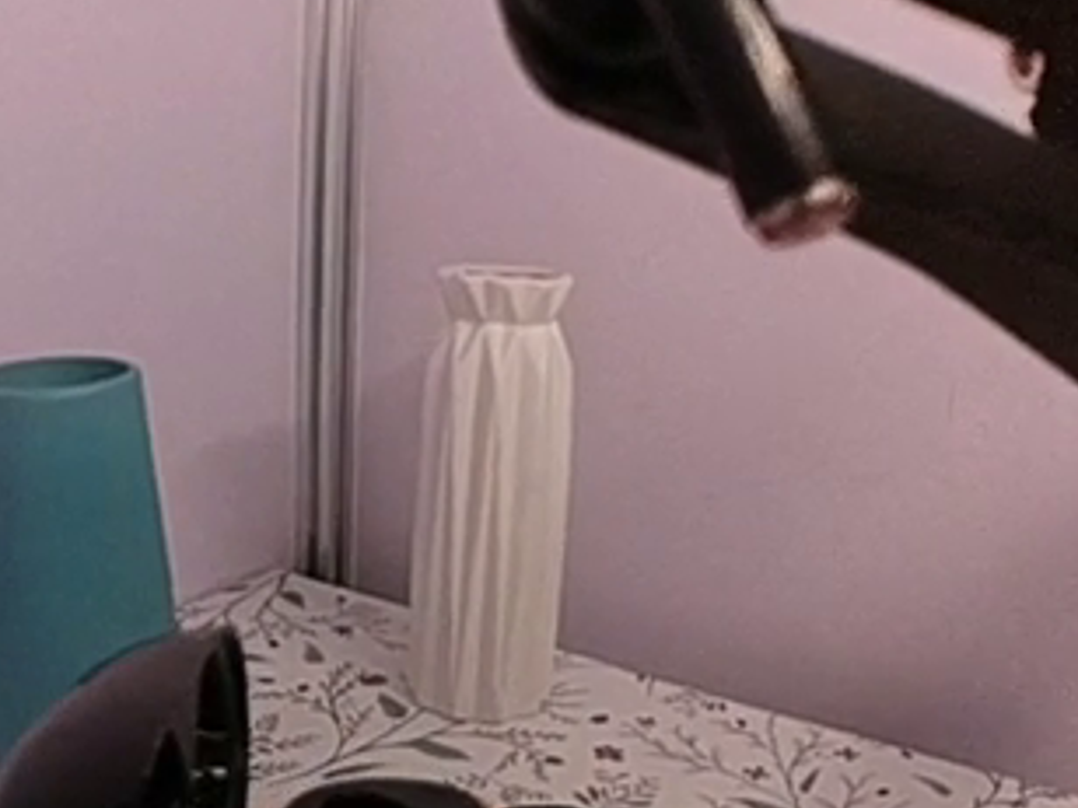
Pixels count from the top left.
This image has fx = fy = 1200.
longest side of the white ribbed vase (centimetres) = 24.2
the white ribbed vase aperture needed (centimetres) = 7.7
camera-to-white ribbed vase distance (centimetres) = 59.1
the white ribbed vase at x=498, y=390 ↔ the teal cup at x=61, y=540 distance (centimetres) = 24.8
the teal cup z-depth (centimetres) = 43.5
